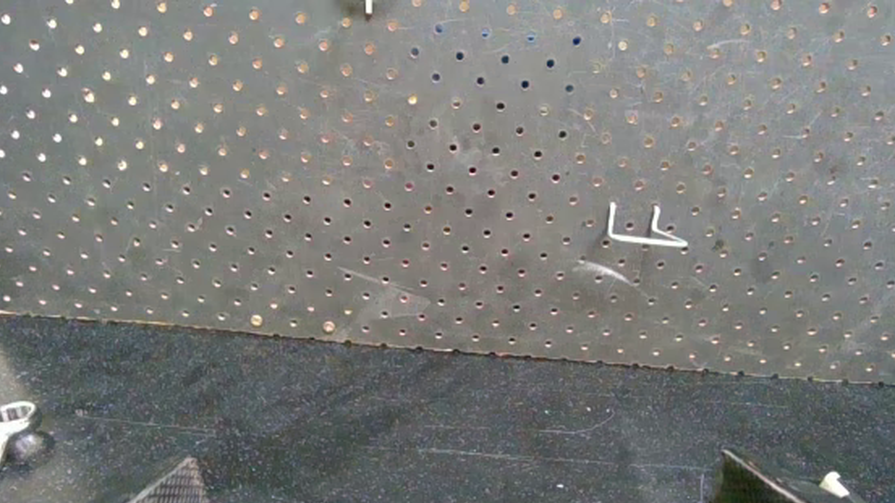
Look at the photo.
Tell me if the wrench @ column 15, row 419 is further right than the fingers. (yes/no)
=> No
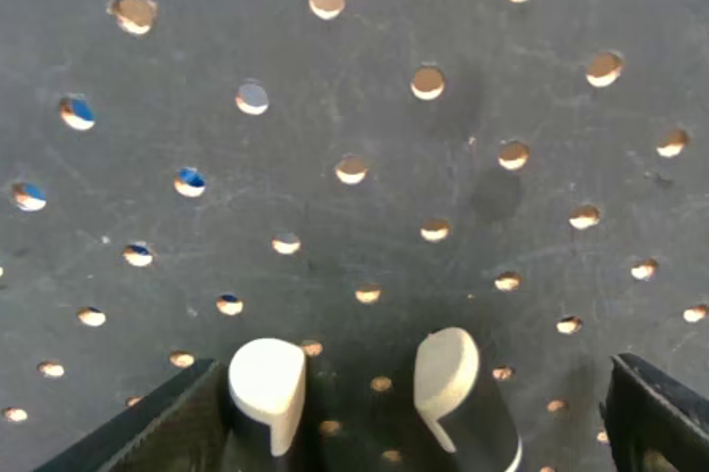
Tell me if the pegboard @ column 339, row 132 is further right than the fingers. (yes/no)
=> No
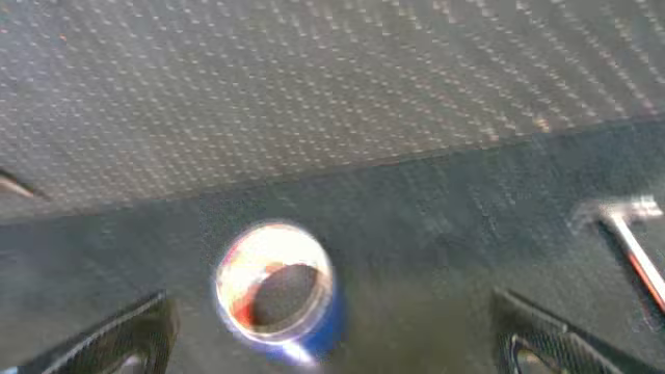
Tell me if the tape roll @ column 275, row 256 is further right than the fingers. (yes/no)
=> No
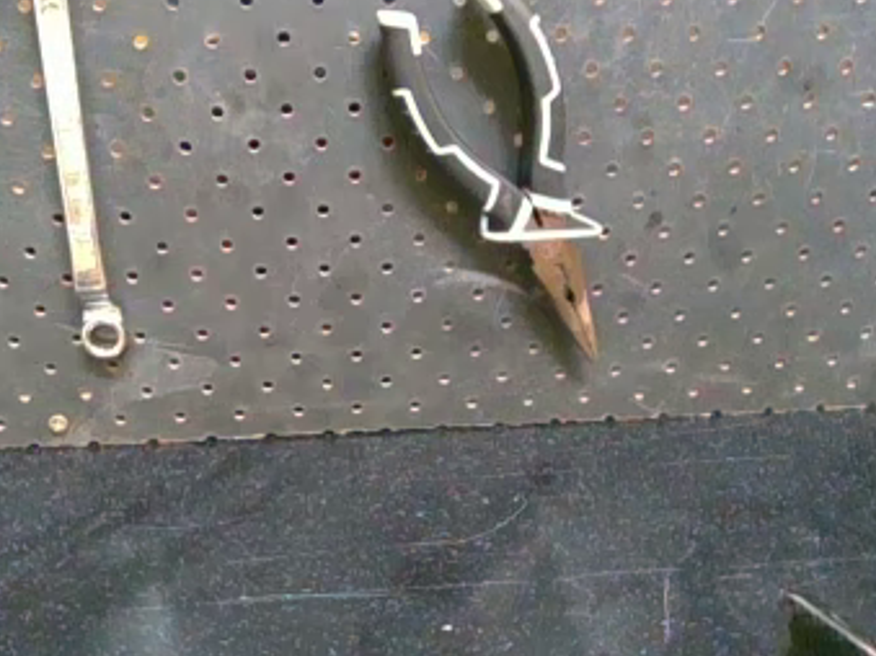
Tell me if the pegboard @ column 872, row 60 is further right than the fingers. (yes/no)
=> Yes
